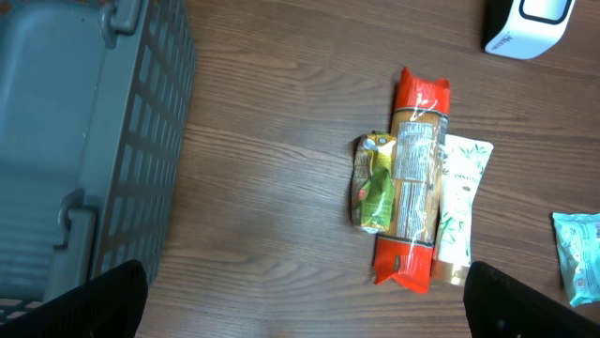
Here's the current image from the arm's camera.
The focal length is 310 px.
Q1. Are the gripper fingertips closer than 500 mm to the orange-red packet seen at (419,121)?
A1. Yes.

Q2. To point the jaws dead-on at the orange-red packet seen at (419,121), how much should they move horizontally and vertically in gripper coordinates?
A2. 163 mm right and 53 mm down.

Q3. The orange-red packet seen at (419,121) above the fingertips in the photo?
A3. Yes.

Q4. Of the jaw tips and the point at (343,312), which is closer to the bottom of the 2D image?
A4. The point at (343,312).

